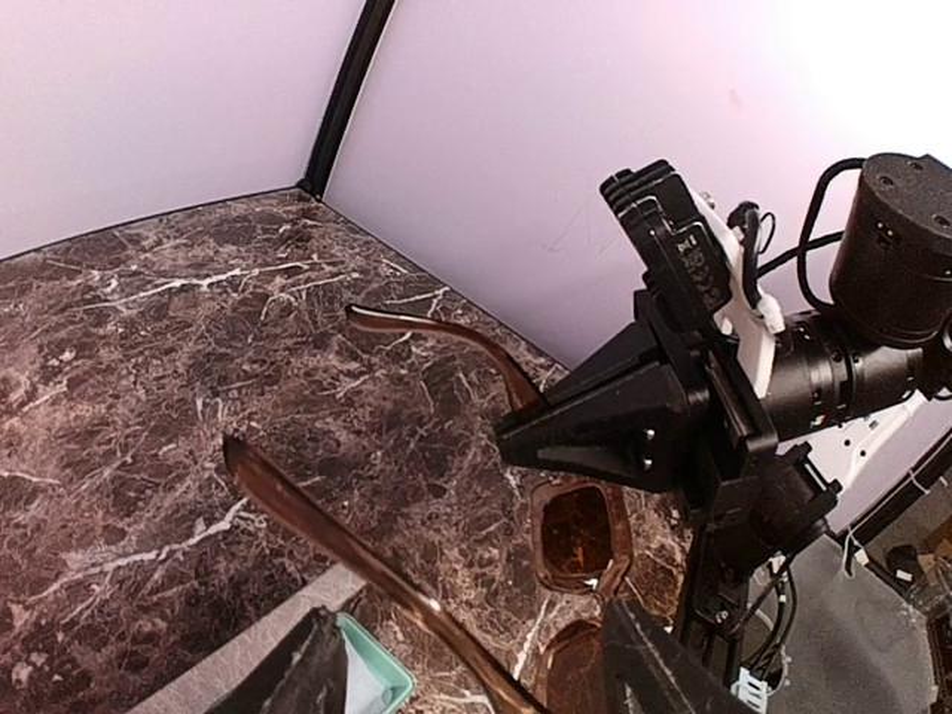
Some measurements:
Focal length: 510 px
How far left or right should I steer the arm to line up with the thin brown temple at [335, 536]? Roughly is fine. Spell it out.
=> left by one inch
